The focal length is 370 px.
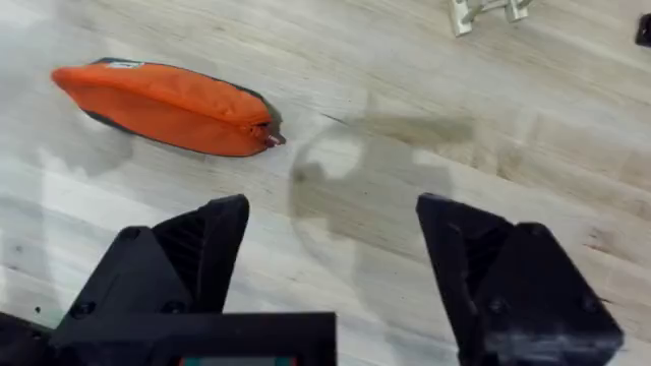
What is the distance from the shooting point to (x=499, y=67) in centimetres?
45.5

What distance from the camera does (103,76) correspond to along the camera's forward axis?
1.206 feet

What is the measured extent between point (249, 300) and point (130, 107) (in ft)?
0.89

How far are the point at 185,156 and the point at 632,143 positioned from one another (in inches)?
21.86

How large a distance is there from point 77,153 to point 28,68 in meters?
0.12

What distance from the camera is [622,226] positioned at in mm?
468

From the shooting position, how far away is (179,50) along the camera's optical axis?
456 mm

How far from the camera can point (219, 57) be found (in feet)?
1.50

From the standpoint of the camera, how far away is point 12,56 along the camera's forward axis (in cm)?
45.8

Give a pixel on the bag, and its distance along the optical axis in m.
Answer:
(163, 107), 0.386 m

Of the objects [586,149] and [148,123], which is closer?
[148,123]

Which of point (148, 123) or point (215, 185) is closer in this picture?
point (148, 123)

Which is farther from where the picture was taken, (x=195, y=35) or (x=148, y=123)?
(x=195, y=35)

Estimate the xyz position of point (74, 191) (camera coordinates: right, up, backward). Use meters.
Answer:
(-0.323, -0.018, -0.470)

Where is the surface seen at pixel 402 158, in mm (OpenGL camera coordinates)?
(90, 25, -464)

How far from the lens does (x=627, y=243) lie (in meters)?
0.47

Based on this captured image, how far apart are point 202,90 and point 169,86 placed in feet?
0.11

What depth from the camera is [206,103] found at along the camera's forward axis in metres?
0.38
